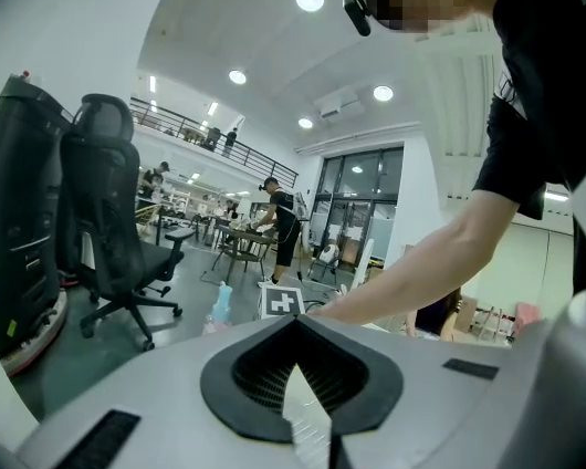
<question>Is the distance from the camera to the spot at pixel (208, 133) greater than the distance to the spot at pixel (403, 211)? Format: JSON</question>
<answer>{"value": true}</answer>
<question>If I'm looking through this camera, how far away is the spot at pixel (376, 239) in meters? A rough figure will do. Format: JSON</question>
<answer>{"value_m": 4.9}</answer>
<question>Depth reading at the spot at pixel (194, 250) in meters? A rough figure will do. Format: JSON</question>
<answer>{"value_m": 3.0}</answer>
<question>is the spot at pixel (149, 340) further away than 0.2 m from cam
Format: JSON</question>
<answer>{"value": true}</answer>
<question>i need the depth for the spot at pixel (284, 153)
(in meters) A rough figure will do. Format: JSON</question>
<answer>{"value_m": 6.8}</answer>
<question>Looking at this photo, what's the depth of the spot at pixel (328, 214) in meters? A rough figure will do. Format: JSON</question>
<answer>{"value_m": 6.4}</answer>
